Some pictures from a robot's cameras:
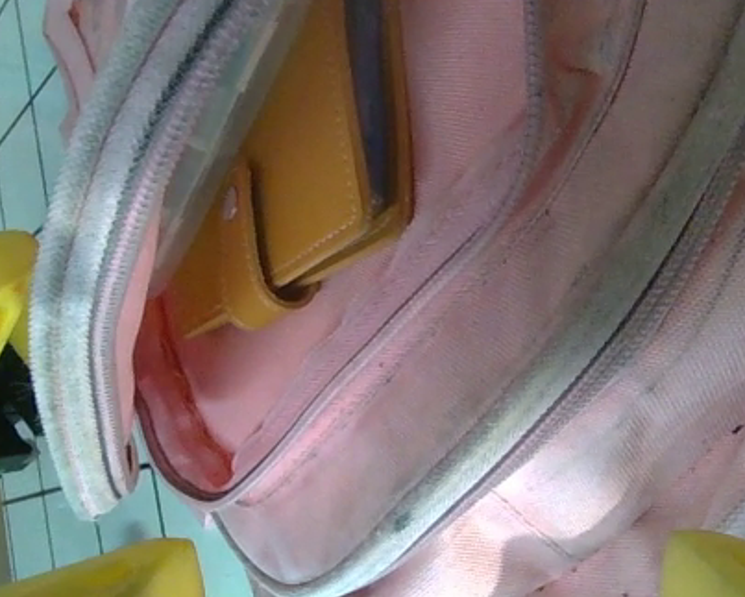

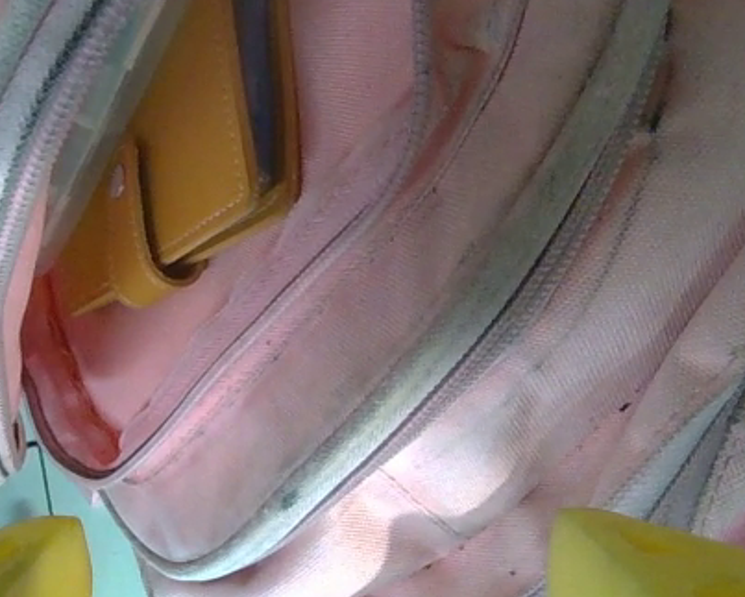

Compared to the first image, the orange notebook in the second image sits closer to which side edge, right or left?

left

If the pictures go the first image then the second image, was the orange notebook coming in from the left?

no

